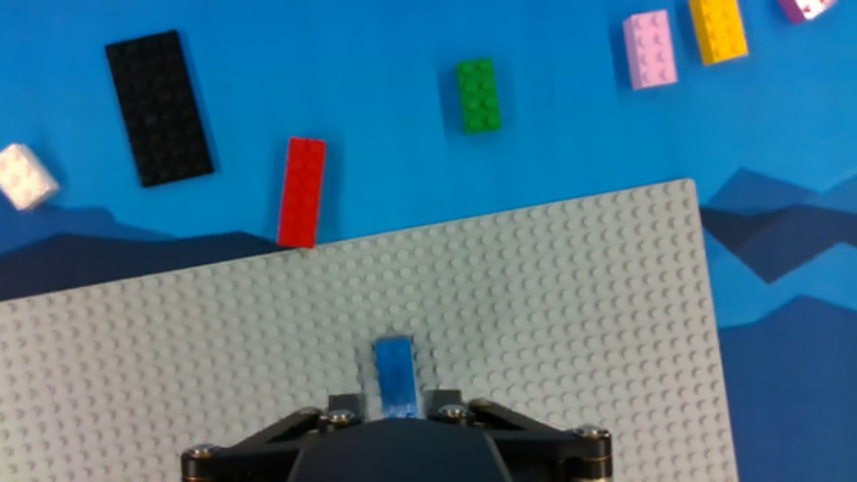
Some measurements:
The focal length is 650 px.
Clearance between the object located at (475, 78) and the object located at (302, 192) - 0.062 m
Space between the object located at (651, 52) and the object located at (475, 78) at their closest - 0.061 m
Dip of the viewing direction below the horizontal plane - 83°
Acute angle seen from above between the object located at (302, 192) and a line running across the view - 83°
